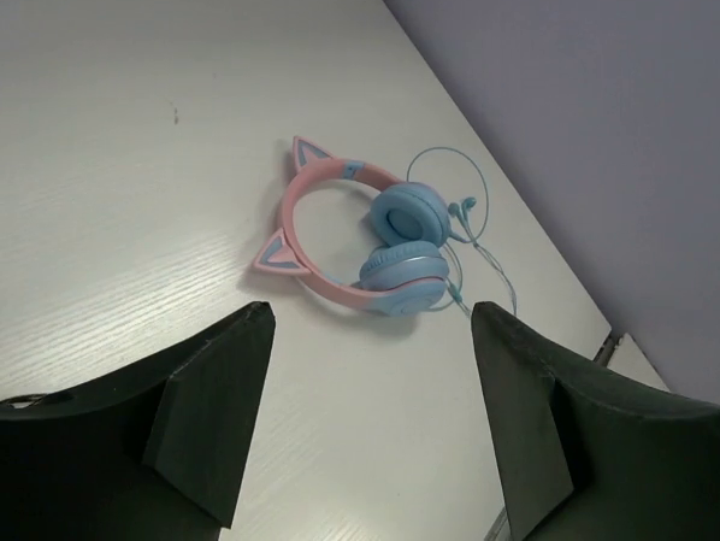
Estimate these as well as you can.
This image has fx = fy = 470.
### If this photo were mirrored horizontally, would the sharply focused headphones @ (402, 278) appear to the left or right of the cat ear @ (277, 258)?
left

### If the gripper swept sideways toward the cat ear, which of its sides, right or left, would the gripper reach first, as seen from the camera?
right

